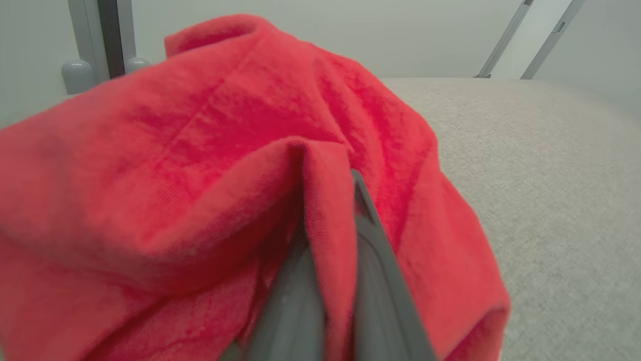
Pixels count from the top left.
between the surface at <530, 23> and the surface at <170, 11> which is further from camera the surface at <530, 23>
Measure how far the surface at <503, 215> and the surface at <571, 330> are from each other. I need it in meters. ~0.068m
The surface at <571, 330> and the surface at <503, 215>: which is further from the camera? the surface at <503, 215>
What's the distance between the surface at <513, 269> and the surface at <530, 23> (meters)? ~1.071m
